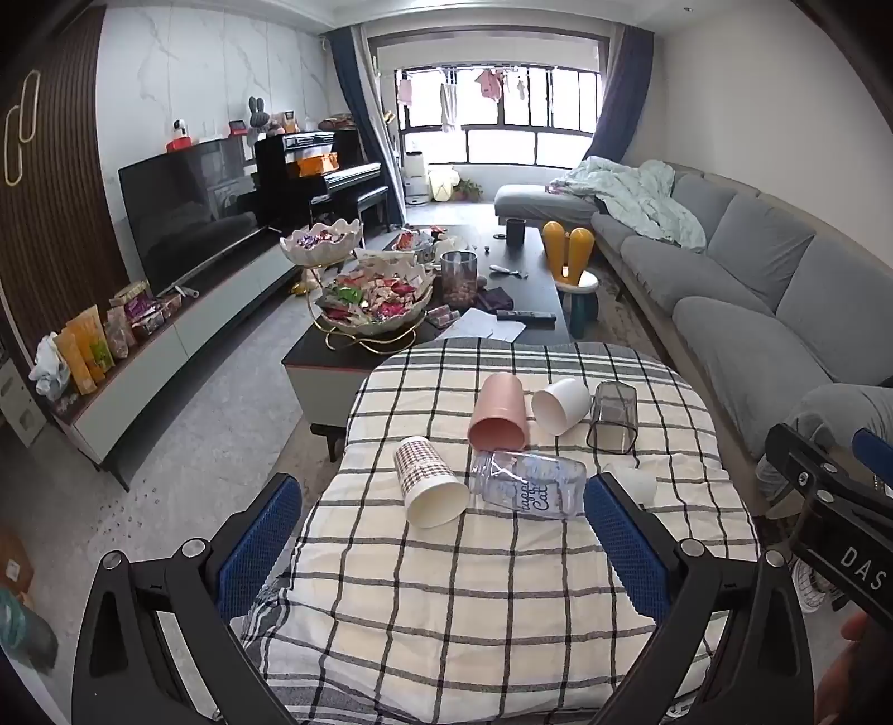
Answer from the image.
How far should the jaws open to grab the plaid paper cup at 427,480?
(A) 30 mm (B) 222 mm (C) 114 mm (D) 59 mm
D
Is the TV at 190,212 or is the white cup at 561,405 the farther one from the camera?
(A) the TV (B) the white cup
A
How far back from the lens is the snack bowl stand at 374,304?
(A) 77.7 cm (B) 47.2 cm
A
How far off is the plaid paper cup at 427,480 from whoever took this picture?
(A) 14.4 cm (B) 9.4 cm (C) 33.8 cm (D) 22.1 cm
C
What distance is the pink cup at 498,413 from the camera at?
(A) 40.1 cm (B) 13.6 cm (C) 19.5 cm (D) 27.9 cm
A
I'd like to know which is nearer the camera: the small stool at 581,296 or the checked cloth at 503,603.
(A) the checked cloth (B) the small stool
A
